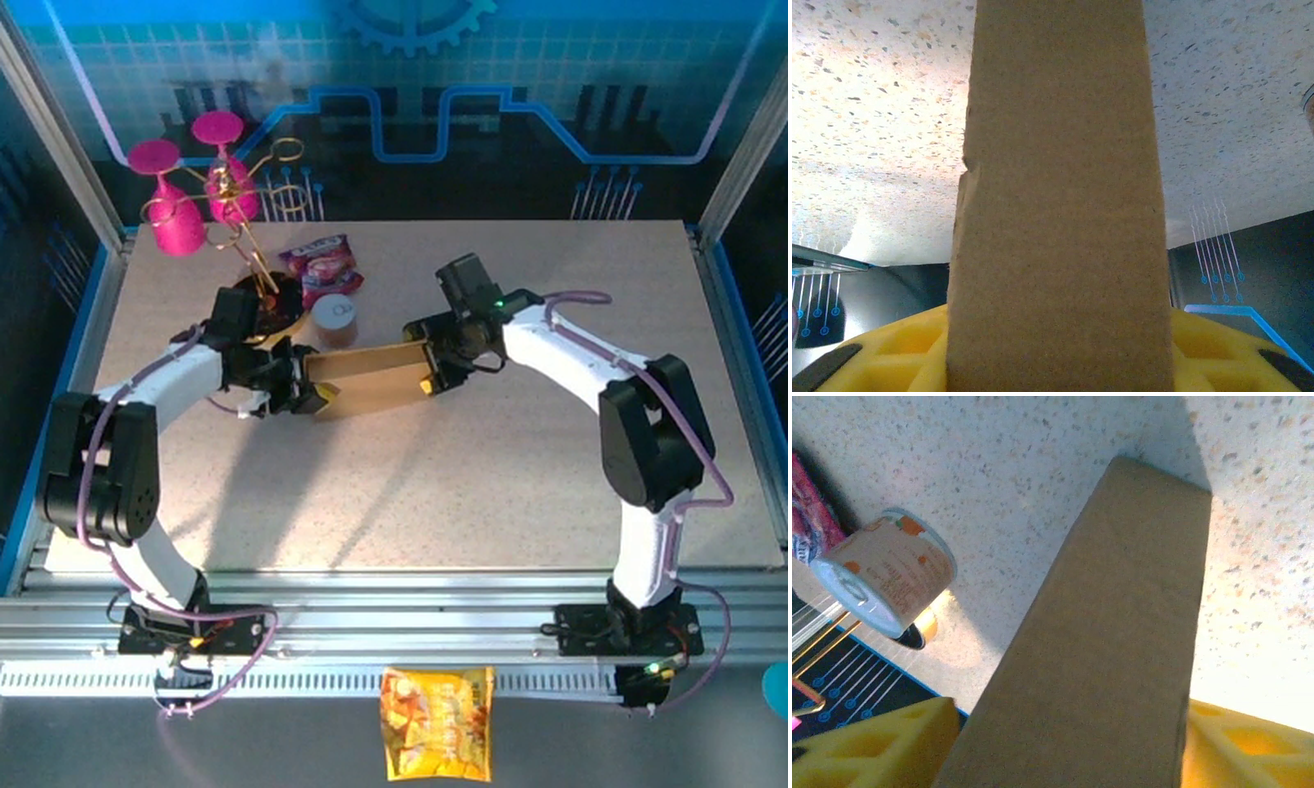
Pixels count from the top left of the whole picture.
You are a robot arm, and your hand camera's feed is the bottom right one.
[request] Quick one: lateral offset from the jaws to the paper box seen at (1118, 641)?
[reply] right: 13 millimetres
